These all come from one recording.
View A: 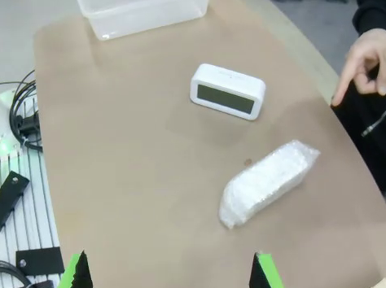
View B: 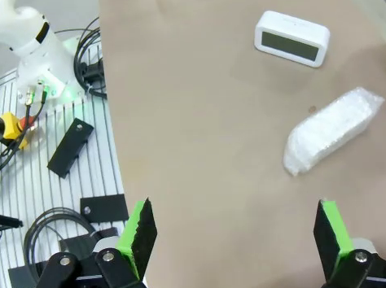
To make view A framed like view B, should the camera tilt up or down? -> Down
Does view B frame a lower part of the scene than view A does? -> Yes
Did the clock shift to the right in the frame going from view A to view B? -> Yes
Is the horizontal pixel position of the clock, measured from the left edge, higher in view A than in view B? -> No
